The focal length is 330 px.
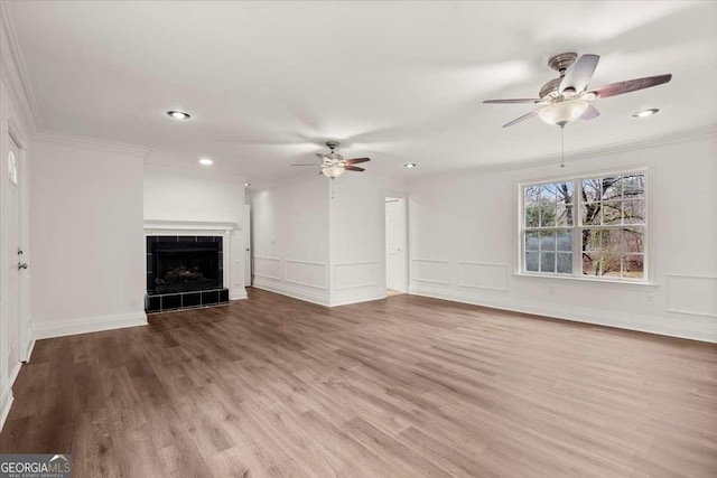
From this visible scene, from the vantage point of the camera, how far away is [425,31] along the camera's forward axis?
6.89ft

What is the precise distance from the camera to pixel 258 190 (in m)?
8.35

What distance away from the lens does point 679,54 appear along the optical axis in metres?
2.36

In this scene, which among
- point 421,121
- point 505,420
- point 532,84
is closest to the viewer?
point 505,420

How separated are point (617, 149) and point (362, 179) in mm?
4131

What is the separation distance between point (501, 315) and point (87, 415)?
5308 millimetres

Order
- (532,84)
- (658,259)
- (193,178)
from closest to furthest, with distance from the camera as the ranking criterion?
(532,84) → (658,259) → (193,178)

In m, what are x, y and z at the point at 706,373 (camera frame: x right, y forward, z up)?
(3.28, 3.12, -1.27)

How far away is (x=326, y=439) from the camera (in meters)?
2.12

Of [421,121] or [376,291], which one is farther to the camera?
[376,291]

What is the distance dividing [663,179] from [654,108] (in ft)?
5.19

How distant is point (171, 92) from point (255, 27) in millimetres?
1351

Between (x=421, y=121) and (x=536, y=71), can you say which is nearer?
(x=536, y=71)

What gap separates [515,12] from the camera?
1924 millimetres

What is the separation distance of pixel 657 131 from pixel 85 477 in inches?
246

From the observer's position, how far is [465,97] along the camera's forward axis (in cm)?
304

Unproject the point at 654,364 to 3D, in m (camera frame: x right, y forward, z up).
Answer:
(3.00, 3.35, -1.27)

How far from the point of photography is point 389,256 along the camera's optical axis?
27.0 feet

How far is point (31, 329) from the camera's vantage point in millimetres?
4004

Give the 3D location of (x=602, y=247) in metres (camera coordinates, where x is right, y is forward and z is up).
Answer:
(3.70, 5.01, -0.14)

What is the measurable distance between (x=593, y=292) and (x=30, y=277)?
7638mm

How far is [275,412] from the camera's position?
96.0 inches
